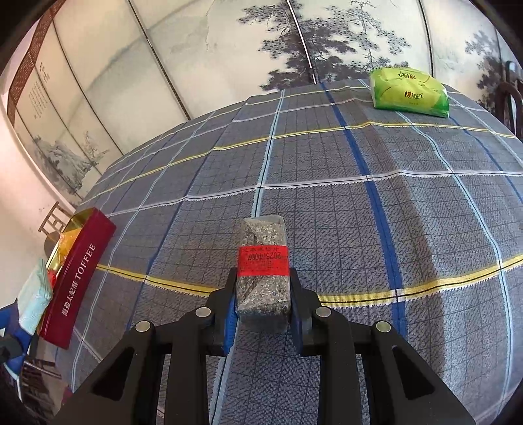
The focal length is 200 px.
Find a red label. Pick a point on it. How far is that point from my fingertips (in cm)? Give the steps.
Where the fingertips would meet: at (263, 277), depth ≈ 12.9 cm
Red label: at (257, 260), depth ≈ 10.4 cm
Ahead = object depth - fingertip depth = 10.4 - 12.9 = -2.5 cm
Right of the fingertips ≈ -0.4 cm
Down from the fingertips ≈ -1.6 cm
Distance = sqrt(ahead^2 + right^2 + down^2) = sqrt((-2.5)^2 + (-0.4)^2 + (-1.6)^2) = 3.0 cm
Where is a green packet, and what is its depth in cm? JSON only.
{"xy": [398, 89], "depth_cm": 20.0}
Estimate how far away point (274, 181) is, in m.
0.203
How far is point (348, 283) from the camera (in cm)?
11.5
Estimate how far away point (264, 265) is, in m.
0.101
